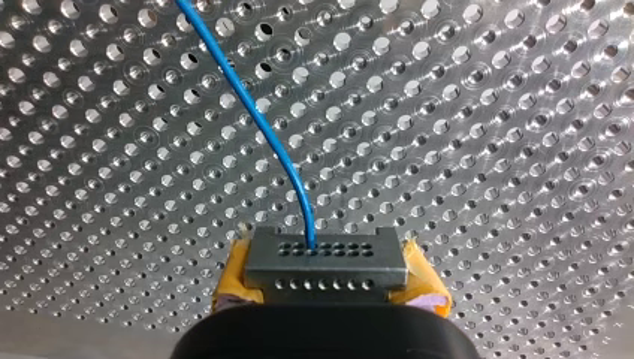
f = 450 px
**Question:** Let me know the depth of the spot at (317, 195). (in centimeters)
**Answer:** around 28.5cm

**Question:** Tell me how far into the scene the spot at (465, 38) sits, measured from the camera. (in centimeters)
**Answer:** around 22.3cm

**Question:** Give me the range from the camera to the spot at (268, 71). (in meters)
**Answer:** around 0.242m

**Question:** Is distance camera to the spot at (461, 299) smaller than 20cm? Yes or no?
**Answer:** no

